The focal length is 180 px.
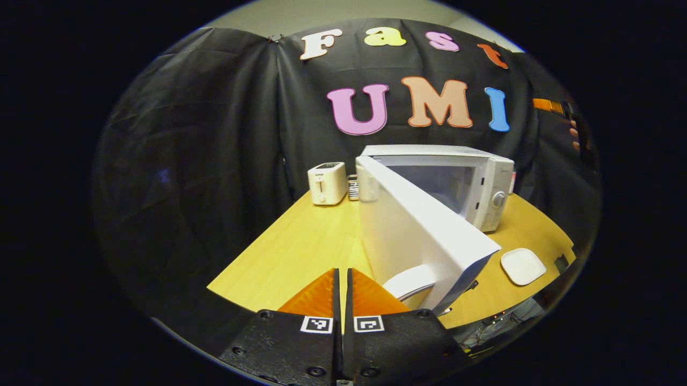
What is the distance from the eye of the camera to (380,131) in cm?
75.9

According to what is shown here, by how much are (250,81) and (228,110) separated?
246 millimetres

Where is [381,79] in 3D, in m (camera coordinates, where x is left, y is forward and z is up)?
(-0.183, 0.643, 0.649)

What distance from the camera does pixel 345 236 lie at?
1.605ft

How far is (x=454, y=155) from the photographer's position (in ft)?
1.075

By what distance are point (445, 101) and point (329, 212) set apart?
795mm

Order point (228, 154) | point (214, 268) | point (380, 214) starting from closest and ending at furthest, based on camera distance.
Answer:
point (380, 214), point (214, 268), point (228, 154)

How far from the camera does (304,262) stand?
385 mm

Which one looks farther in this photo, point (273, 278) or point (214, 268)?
point (214, 268)

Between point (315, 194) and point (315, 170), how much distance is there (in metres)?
0.114

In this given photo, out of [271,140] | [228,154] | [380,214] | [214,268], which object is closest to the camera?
[380,214]

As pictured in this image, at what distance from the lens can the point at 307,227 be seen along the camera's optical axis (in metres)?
0.548

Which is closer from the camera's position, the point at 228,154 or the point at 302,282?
the point at 302,282

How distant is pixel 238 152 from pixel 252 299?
0.623 meters

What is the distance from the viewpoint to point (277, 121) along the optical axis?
2.683ft

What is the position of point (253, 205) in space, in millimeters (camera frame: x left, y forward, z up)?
(423, 723, -51)

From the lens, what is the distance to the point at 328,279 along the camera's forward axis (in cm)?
11.8

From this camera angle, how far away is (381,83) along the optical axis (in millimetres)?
652

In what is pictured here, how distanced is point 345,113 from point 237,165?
577 mm

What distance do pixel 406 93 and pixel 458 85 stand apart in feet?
0.961

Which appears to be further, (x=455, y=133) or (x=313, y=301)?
(x=455, y=133)

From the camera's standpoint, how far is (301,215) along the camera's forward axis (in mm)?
636

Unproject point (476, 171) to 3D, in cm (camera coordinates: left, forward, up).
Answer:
(-33.5, 33.6, 7.0)
